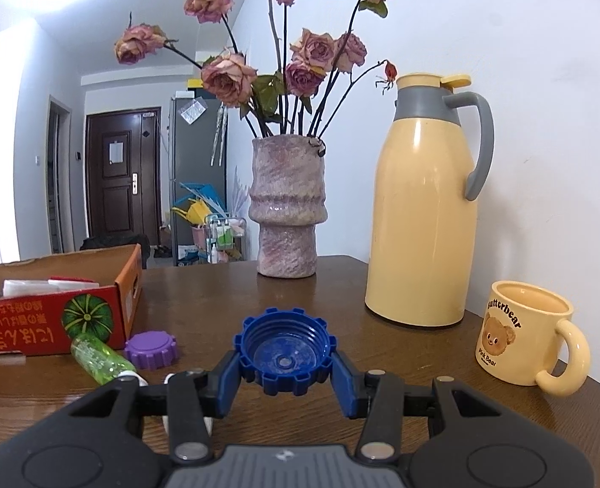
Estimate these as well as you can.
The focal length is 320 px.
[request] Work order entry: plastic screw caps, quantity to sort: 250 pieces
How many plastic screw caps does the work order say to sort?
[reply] The work order says to sort 250 pieces.
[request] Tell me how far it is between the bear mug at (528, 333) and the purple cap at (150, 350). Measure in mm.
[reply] 345
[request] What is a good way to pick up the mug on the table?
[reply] By its handle, keeping it upright
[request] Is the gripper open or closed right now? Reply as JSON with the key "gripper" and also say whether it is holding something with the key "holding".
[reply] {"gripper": "closed", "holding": true}
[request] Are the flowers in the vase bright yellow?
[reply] No, they are dusty pink
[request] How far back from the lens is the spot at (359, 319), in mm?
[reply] 384
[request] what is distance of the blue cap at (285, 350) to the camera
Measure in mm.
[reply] 150
